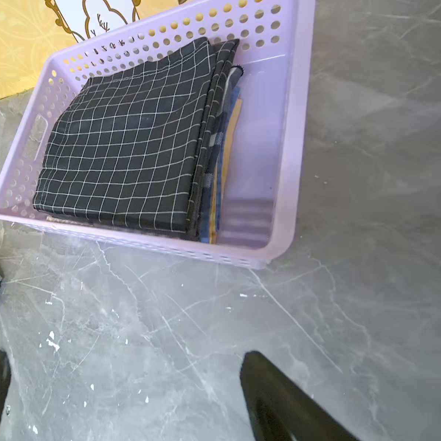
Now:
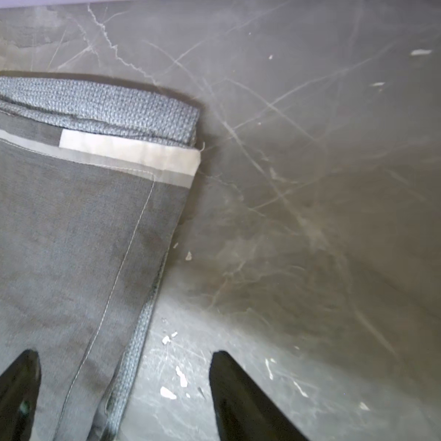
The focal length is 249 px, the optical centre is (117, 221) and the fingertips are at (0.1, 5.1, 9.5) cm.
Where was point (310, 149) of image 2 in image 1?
[203, 338]
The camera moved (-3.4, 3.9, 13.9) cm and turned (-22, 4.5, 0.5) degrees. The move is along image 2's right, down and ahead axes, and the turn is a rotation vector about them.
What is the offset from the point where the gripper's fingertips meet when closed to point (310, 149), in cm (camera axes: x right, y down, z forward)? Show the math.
Same point in image 1: (203, 338)
Lens distortion: small
Without the rotation = (203, 338) rotated by (22, -4.5, -0.5) degrees = (175, 233)
Parallax in x = 175 − 310 = -135 px
Pixels from centre = 175 − 117 = 58 px
Depth = (focal length × move right − pixels from centre × move ahead) / parallax = (249 × (-3.4) − 58 × 13.9) / (-135) = (-846.6 − 806.2) / (-135) = -1652.8 / (-135) = 12.2 cm
Right of the camera ≈ 9.4 cm
Down from the camera ≈ -3.3 cm
From the fingertips = (right, down, depth) − fingertips = (9.4, -3.3, 12.2) − (0.1, 5.1, 9.5) = (9.3, -8.4, 2.7) cm
If I closed now, would that point be between the fingertips? no
